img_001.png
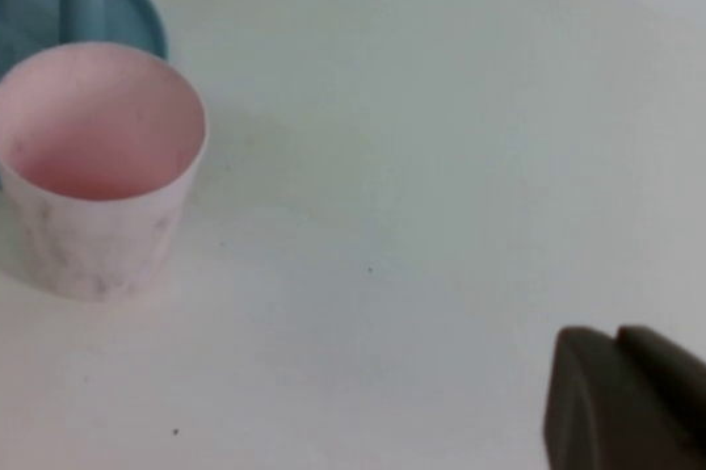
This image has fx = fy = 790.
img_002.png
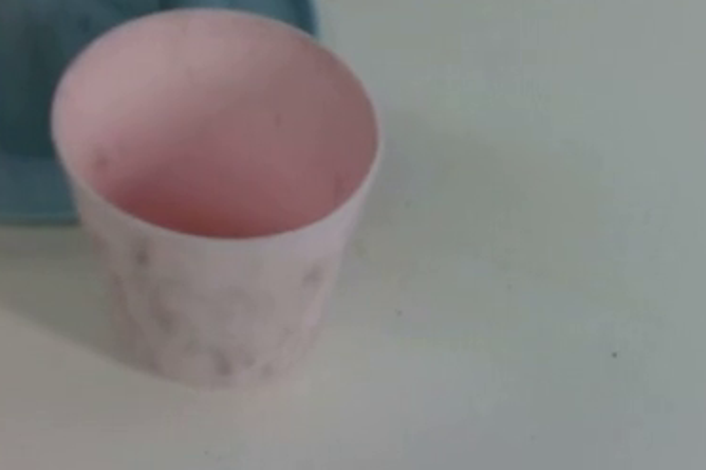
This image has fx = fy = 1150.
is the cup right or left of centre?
left

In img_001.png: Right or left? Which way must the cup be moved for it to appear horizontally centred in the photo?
right

